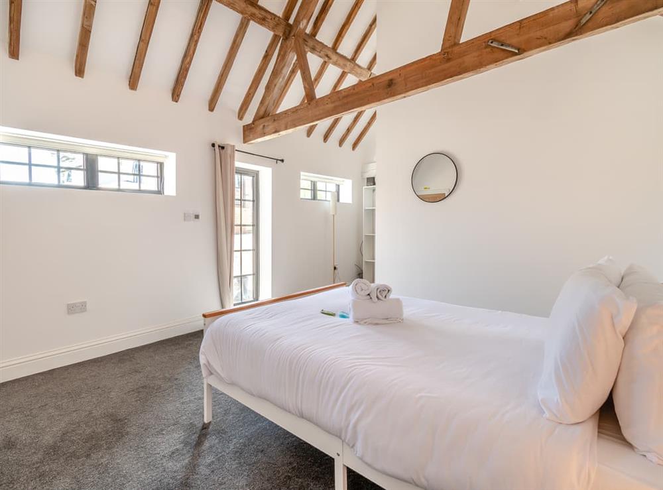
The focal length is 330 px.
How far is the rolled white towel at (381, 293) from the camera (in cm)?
192.2
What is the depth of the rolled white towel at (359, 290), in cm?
191.0
